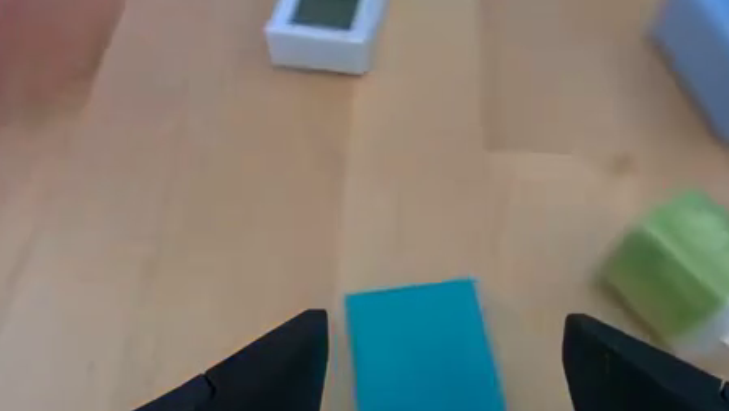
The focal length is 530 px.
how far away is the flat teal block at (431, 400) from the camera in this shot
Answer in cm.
11.7
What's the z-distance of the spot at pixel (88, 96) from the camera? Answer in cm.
19.3
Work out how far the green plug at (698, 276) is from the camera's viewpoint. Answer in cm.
11.7
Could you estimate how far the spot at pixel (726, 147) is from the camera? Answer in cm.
17.1
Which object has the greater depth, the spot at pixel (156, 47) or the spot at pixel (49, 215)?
spot at pixel (156, 47)
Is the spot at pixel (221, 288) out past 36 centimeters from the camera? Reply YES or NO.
NO
